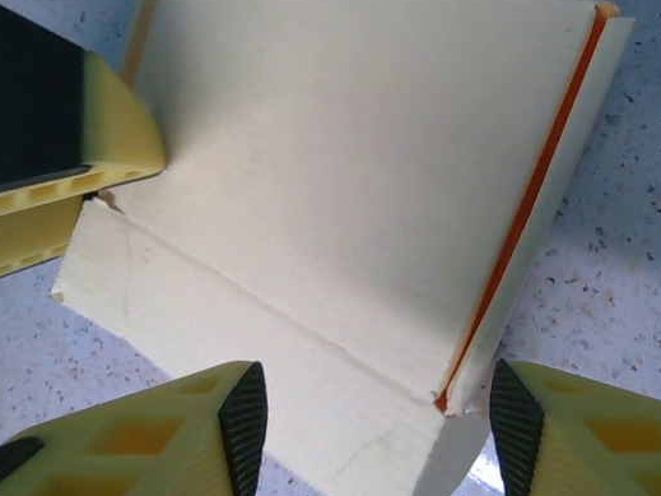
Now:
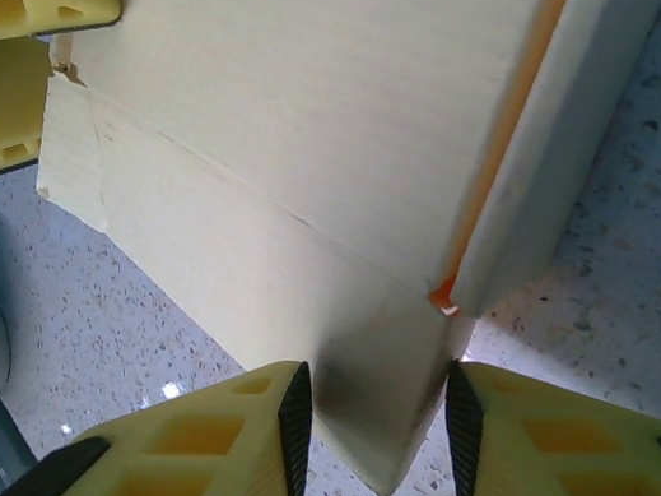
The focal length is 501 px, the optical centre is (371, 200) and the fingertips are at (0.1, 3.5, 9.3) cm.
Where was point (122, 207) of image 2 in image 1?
[151, 318]
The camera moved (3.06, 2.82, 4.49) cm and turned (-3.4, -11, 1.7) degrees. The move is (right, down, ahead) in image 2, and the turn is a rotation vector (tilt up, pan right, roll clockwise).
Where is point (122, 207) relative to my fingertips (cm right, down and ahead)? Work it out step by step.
Same point in image 1: (151, 318)
Lens distortion: small
Corrected for the turn = (151, 318) rotated by (3.4, 11, -1.7) degrees = (263, 285)
Parallax in x = 263 - 122 = 141 px
Pixels from centre = 263 - 371 = -108 px
Depth = (focal length * move right - pixels from centre * move ahead) / parallax = (501 * 3.06 - (-108) * 4.49) / 141 = (1533.06 - (-484.92)) / 141 = 2017.98 / 141 = 14.3 cm
Right of the camera = (x - centre x) * depth / focal length = (122 - 371) * 14.3 / 501 = -7.1 cm
Down from the camera = (y - centre y) * depth / focal length = (207 - 200) * 14.3 / 501 = 0.2 cm
From the fingertips = (right, down, depth) - fingertips = (-7.1, 0.2, 14.3) - (0.1, 3.5, 9.3) = (-7.2, -3.3, 5.0) cm
Between the fingers? no
